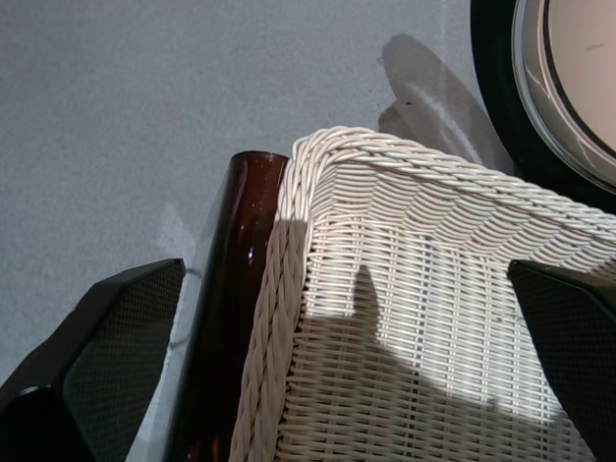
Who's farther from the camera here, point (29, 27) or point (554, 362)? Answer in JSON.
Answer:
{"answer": "point (29, 27)"}
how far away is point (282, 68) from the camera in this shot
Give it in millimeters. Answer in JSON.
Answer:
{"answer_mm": 624}
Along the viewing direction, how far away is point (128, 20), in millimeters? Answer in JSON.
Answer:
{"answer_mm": 602}
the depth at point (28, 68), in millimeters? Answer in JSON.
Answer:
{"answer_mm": 560}
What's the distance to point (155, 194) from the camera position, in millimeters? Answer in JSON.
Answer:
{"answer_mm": 547}
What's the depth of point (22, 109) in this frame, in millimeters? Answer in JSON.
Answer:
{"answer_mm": 545}
